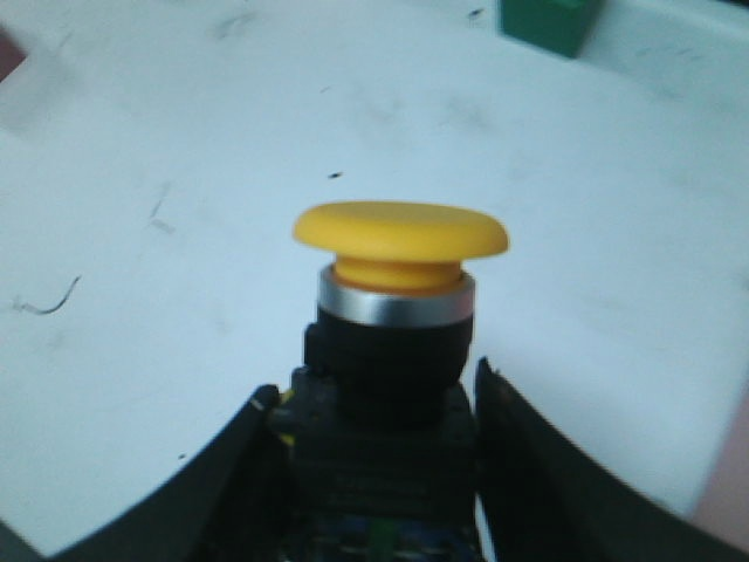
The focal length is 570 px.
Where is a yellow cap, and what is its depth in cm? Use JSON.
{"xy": [393, 246], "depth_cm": 9.2}
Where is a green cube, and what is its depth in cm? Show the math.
Pixel: (557, 26)
Edges: (502, 28), (591, 28)
Size in pixels = 591 - 502 = 89 px
Physical size ~ 5.0 cm
Depth = focal length * physical size / size in pixels = 570 * 5.0 / 89 = 32.0 cm
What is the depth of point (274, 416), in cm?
9.7
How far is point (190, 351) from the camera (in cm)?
34.5
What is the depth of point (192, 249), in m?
0.361
